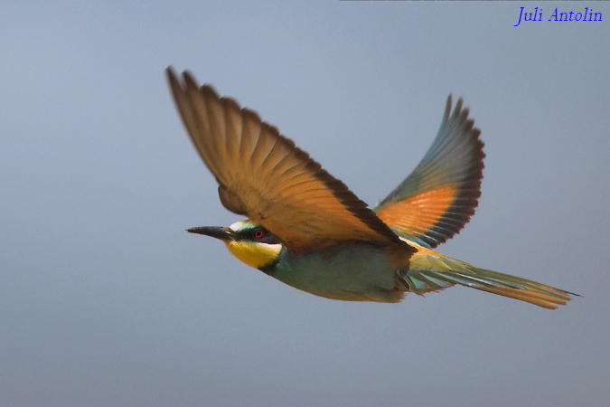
| the bird in flight depth | 24.2 inches |
